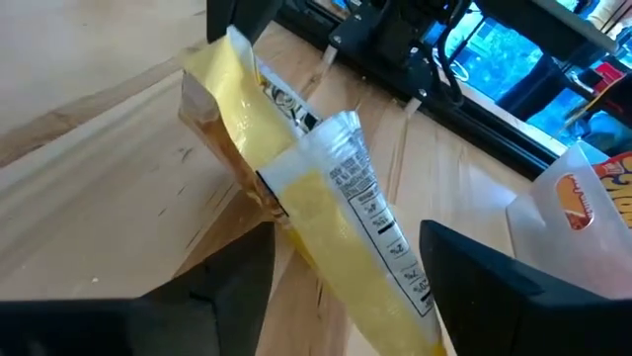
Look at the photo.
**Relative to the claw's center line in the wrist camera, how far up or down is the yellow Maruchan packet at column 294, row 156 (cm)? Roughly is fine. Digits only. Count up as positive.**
+3

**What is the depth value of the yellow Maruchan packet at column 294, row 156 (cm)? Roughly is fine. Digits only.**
8

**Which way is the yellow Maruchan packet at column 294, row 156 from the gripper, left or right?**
left

